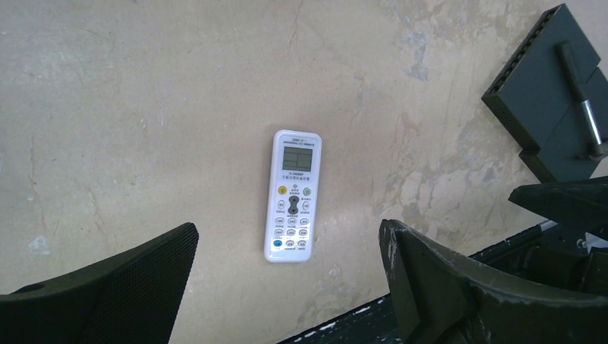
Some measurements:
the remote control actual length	13 centimeters
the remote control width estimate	5 centimeters
